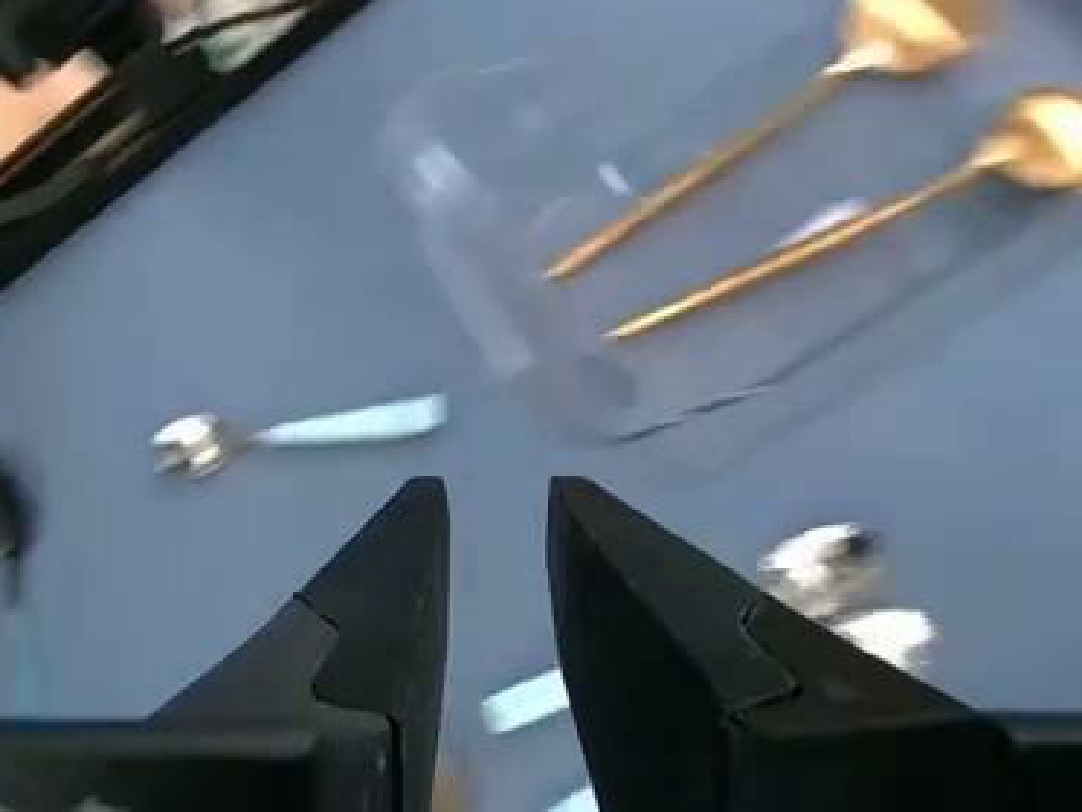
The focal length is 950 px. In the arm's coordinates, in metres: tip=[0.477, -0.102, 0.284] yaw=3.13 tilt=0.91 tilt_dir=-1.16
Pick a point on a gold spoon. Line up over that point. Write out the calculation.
Gold spoon: pixel (926, 4)
Going straight down, the gripper lands at: (816, 717)
Gap right in the picture ≈ 0.088 m
Gap up in the picture ≈ 0.260 m
Picture right, in the arm's axes = (cos(yaw), sin(yaw)) = (cos(3.13), sin(3.13)) = (-1.000, 0.012)
Picture up, in the arm's axes = (-sin(yaw), cos(yaw)) = (-0.012, -1.000)
Move = gap right × picture right + gap up × picture up = 0.088 × (-1.000, 0.012) + 0.260 × (-0.012, -1.000) = (-0.091, -0.259) m
Target = tip + move = (0.477, -0.102) + (-0.091, -0.259) = (0.386, -0.361) m
Length of the move = √((-0.091)² + (-0.259)²) = 0.275 m
Lined up before moving (within 0.02 m)? 0.275 ≥ 0.02, so no
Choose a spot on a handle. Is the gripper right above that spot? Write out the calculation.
Handle: pixel (404, 419)
Going straight down, the gripper lands at: (816, 717)
Gap right in the picture ≈ -0.156 m
Gap up in the picture ≈ 0.133 m
Picture right, in the arm's axes = (cos(yaw), sin(yaw)) = (cos(3.13), sin(3.13)) = (-1.000, 0.012)
Picture up, in the arm's axes = (-sin(yaw), cos(yaw)) = (-0.012, -1.000)
Move = gap right × picture right + gap up × picture up = -0.156 × (-1.000, 0.012) + 0.133 × (-0.012, -1.000) = (0.154, -0.135) m
Target = tip + move = (0.477, -0.102) + (0.154, -0.135) = (0.631, -0.237) m
Length of the move = √(0.154² + (-0.135)²) = 0.205 m
Lined up (within 0.02 m)? 0.205 ≥ 0.02, so no
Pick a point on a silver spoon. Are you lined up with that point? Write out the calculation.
Silver spoon: pixel (195, 442)
Going straight down, the gripper lands at: (816, 717)
Gap right in the picture ≈ -0.272 m
Gap up in the picture ≈ 0.139 m
Picture right, in the arm's axes = (cos(yaw), sin(yaw)) = (cos(3.13), sin(3.13)) = (-1.000, 0.012)
Picture up, in the arm's axes = (-sin(yaw), cos(yaw)) = (-0.012, -1.000)
Move = gap right × picture right + gap up × picture up = -0.272 × (-1.000, 0.012) + 0.139 × (-0.012, -1.000) = (0.270, -0.142) m
Target = tip + move = (0.477, -0.102) + (0.270, -0.142) = (0.747, -0.244) m
Length of the move = √(0.270² + (-0.142)²) = 0.305 m
Lined up (within 0.02 m)? 0.305 ≥ 0.02, so no
